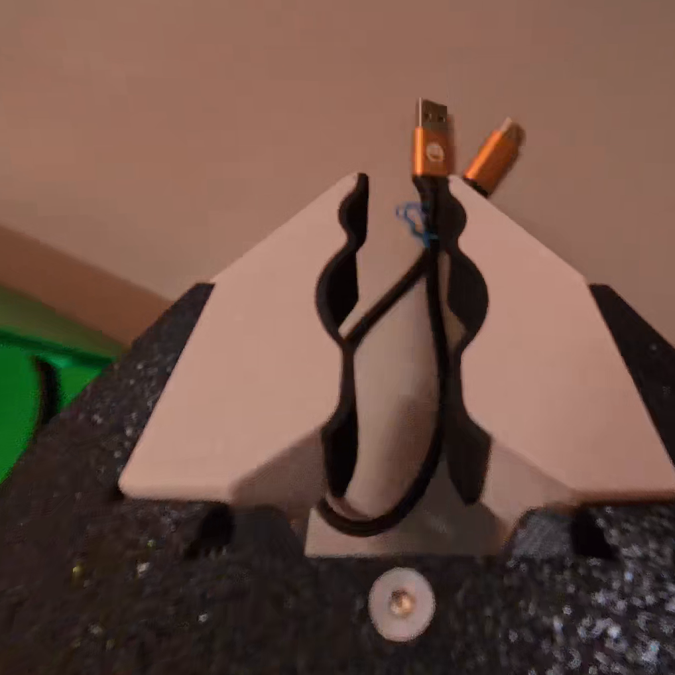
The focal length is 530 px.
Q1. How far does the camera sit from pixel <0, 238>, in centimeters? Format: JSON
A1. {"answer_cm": 23.7}

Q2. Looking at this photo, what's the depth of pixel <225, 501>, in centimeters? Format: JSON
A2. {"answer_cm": 7.0}

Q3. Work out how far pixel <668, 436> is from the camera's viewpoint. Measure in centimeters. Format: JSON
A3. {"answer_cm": 6.8}

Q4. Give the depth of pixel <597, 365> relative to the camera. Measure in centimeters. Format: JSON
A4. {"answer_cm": 7.8}

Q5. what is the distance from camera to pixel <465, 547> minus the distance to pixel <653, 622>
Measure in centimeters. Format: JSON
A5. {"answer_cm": 12.6}

